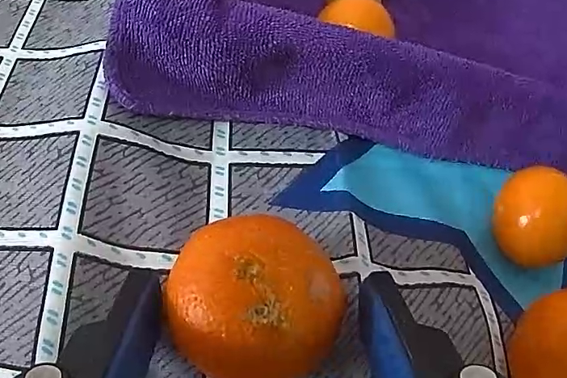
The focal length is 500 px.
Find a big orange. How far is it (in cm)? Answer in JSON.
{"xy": [252, 289], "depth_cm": 10.0}
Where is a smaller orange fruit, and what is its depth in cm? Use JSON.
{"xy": [355, 12], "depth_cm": 16.8}
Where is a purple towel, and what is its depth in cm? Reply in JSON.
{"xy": [517, 27], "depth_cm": 24.6}
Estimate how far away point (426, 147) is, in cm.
16.7
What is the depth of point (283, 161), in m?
0.157
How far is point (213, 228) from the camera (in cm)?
11.2
